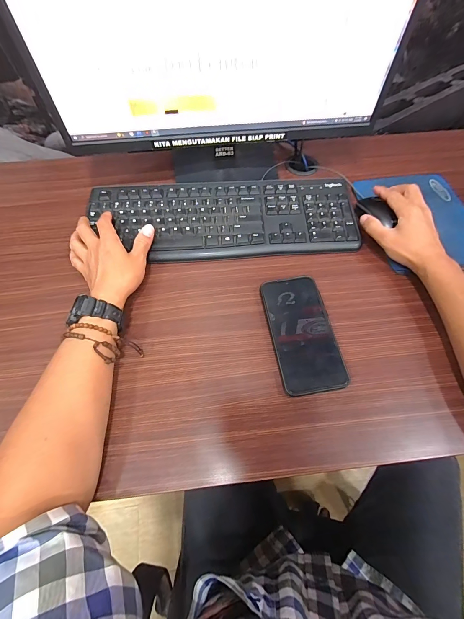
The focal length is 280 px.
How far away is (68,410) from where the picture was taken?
0.277 m

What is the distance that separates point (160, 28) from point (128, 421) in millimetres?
476

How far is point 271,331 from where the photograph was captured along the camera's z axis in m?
0.377

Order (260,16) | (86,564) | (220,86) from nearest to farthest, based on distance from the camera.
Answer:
1. (86,564)
2. (260,16)
3. (220,86)

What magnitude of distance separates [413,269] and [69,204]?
578 millimetres

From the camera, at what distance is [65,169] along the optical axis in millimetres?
570

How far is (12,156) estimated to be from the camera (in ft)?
1.927

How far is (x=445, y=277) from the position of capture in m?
0.364

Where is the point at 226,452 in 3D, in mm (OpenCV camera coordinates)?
(-6, 157, 311)

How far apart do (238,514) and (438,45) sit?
34.86 inches

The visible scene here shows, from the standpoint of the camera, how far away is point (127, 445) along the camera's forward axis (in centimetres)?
31.9

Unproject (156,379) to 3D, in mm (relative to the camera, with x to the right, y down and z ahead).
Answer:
(-94, 88, 353)

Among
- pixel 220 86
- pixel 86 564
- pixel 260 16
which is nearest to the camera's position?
pixel 86 564

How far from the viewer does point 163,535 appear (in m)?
0.877

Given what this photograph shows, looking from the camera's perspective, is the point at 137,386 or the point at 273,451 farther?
the point at 137,386

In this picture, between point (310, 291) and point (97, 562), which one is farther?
point (310, 291)

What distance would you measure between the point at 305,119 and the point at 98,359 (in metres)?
0.472

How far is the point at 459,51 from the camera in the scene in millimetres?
518

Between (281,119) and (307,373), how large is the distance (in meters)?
0.392

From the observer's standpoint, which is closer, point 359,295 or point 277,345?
point 277,345

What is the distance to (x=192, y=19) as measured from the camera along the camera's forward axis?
1.118 ft

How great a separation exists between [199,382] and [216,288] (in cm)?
13.6

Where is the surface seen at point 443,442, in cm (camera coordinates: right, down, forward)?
(23.8, 15.0, 31.7)
